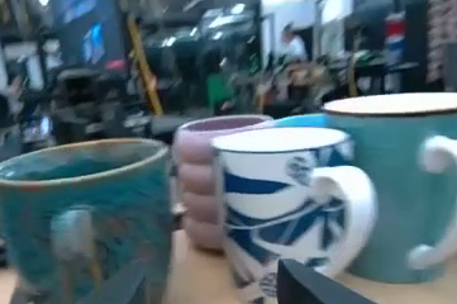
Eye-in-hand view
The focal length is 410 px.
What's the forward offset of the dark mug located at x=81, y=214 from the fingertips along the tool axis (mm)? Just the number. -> 82
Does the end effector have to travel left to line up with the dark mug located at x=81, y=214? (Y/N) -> Y
